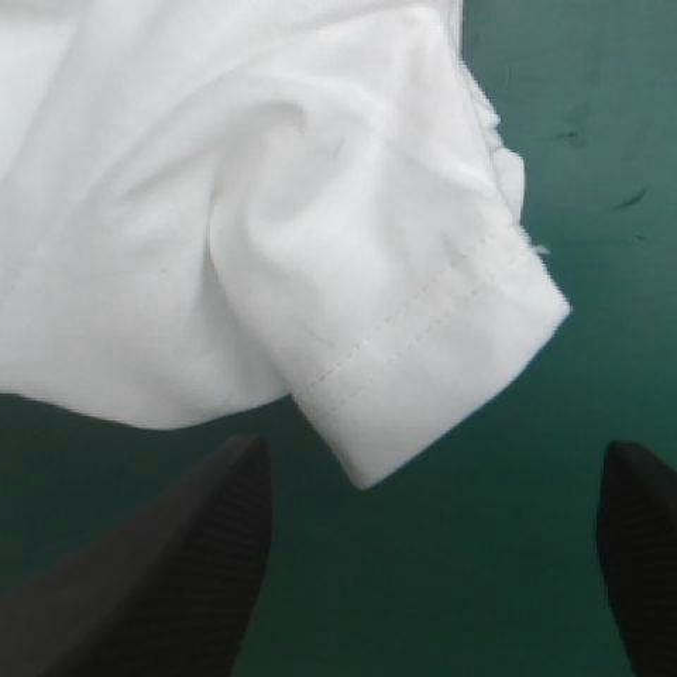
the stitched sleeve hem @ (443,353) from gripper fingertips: 2.6 centimeters
